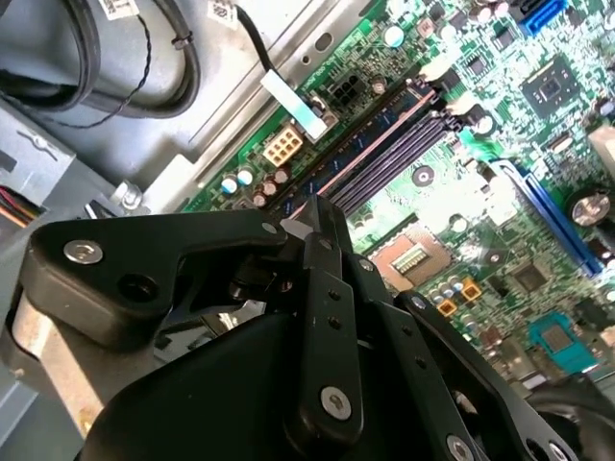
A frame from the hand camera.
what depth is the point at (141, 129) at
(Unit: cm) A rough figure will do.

The camera sees the point at (141, 129) at a depth of 21cm.

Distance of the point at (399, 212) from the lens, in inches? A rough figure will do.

The point at (399, 212) sits 9in from the camera.

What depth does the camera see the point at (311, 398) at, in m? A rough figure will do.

From the lens, the point at (311, 398) is about 0.06m away.

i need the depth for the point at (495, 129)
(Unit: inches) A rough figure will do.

Looking through the camera, the point at (495, 129) is about 8in away.

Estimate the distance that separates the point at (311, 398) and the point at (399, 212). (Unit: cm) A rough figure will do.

The point at (311, 398) and the point at (399, 212) are 17cm apart.

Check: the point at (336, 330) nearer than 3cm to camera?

No.

